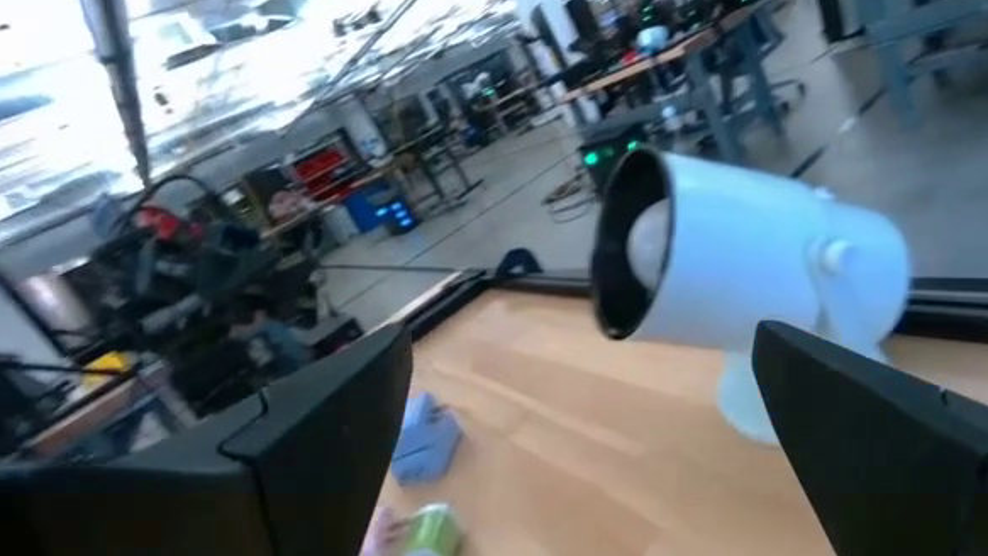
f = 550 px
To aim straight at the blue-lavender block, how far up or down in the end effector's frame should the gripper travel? 24.3 centimetres down.
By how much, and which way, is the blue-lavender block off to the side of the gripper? 10.2 centimetres left.
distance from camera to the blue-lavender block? 45.2 centimetres.
